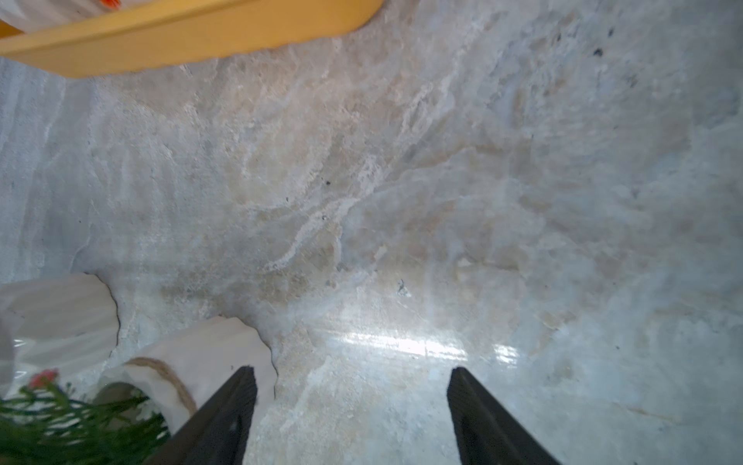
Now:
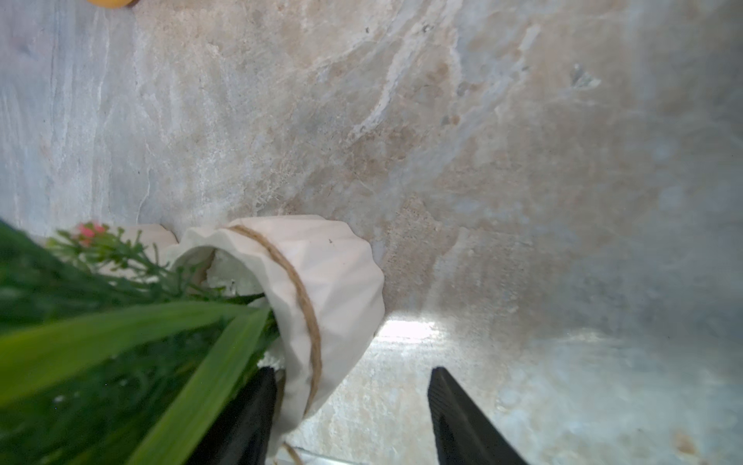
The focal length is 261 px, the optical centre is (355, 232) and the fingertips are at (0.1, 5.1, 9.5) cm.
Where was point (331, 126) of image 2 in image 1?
[253, 255]
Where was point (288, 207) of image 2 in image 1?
[213, 300]
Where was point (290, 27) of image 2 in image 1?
[232, 167]
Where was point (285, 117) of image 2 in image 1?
[220, 232]
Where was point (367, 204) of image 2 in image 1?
[271, 319]
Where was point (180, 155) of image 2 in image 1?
[124, 224]
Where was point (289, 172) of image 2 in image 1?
[217, 275]
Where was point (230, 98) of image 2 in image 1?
[177, 197]
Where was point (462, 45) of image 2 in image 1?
[343, 239]
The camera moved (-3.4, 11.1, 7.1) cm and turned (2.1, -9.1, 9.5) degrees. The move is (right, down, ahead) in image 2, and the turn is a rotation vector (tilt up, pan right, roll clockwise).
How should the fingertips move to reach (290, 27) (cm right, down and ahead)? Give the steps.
Match in image 1: (232, 167)
Lens distortion: small
Corrected for the turn = (232, 167) rotated by (-2.1, 9.1, -9.5) degrees = (273, 197)
Shift in y = 197 - 27 = 170 px
Pixels from centre = 197 - 232 = -35 px
Depth = (focal length * move down - pixels from centre * move ahead) / shift = (261 * 11.1 - (-35) * 7.1) / 170 = (2897.1 - (-248.5)) / 170 = 3145.6 / 170 = 18.5 cm
Right of the camera: about -4.6 cm
Down from the camera: about -13.6 cm
From the fingertips = (right, down, depth) - fingertips = (-4.6, -13.6, 18.5) - (0.1, 5.1, 9.5) = (-4.7, -18.7, 9.0) cm
If I closed now, would that point be between the fingertips? no
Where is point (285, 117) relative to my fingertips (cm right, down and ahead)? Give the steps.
Match in image 1: (220, 232)
Lens distortion: small
Corrected for the turn = (220, 232) rotated by (-2.1, 9.1, -9.5) degrees = (271, 259)
Shift in y = 259 - 117 = 142 px
Pixels from centre = 259 - 232 = 27 px
Depth = (focal length * move down - pixels from centre * move ahead) / shift = (261 * 11.1 - 27 * 7.1) / 142 = (2897.1 - 191.7) / 142 = 2705.4 / 142 = 19.1 cm
Right of the camera: about -5.1 cm
Down from the camera: about -7.9 cm
From the fingertips = (right, down, depth) - fingertips = (-5.1, -7.9, 19.1) - (0.1, 5.1, 9.5) = (-5.2, -13.0, 9.6) cm
If I closed now, would that point be between the fingertips? no
